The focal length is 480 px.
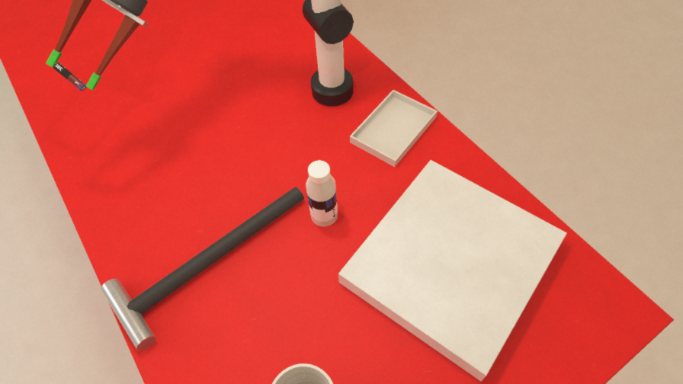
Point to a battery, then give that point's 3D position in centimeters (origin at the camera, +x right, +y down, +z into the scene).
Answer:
[69, 77], at (-35.9, -15.2, 63.4)

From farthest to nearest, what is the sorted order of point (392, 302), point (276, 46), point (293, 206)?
1. point (276, 46)
2. point (293, 206)
3. point (392, 302)

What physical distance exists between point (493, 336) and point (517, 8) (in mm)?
2091

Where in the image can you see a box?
(453, 266)

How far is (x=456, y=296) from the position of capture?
0.644 meters

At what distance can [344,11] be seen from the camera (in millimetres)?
735

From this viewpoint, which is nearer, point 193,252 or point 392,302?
point 392,302

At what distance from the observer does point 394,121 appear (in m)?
0.860

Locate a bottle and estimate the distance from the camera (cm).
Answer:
(322, 194), 67.5 cm

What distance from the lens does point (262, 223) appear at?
73.2 cm

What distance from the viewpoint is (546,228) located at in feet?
2.288

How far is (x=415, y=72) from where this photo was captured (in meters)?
2.070

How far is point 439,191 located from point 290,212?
0.773ft

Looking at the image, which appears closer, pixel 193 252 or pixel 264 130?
pixel 193 252

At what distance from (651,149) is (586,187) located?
32.9 centimetres

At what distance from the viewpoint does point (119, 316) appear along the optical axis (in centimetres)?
65.5

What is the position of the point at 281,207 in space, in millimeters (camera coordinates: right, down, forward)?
(-93, 24, 744)

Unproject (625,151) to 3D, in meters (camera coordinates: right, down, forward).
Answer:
(1.066, -0.153, 1.800)

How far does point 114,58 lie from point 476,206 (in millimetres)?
777

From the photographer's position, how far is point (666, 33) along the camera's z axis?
84.88 inches

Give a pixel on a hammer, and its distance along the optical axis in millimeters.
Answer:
(187, 271), 687 millimeters
